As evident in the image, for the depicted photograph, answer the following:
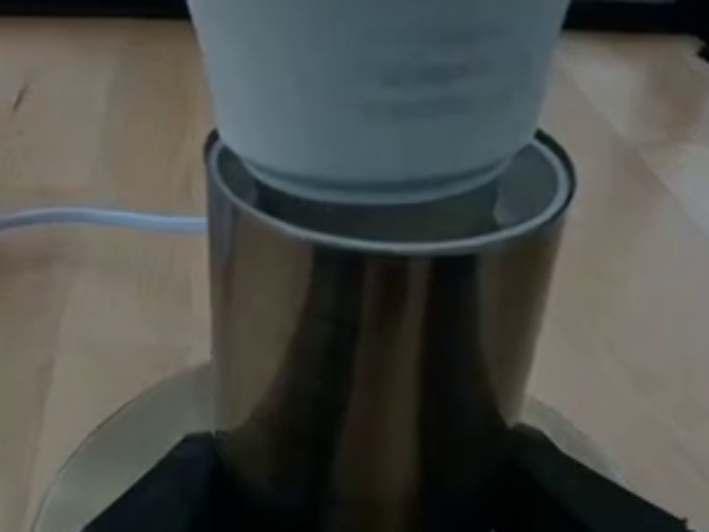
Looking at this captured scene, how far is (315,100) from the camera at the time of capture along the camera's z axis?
0.065 m

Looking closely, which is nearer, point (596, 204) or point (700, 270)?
point (700, 270)

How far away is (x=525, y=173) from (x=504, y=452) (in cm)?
3.4

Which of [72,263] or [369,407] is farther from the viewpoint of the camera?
[72,263]

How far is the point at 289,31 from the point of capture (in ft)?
0.204

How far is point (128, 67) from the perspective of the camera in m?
0.412

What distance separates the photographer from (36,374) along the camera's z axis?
228mm

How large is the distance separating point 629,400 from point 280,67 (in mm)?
218

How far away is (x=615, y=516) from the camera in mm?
77

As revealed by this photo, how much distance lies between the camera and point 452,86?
6.4 centimetres

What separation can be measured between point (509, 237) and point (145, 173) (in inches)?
11.02

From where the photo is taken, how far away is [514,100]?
69 mm

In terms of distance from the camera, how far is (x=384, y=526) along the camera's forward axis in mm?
85

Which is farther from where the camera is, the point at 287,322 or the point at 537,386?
the point at 537,386

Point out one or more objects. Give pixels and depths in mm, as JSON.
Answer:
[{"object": "metal socket tube", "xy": [386, 348], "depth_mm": 75}]

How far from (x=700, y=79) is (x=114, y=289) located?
37.8 centimetres

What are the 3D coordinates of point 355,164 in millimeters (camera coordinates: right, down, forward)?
(0, -9, 68)

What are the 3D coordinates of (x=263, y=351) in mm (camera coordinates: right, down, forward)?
(-10, 9, 78)
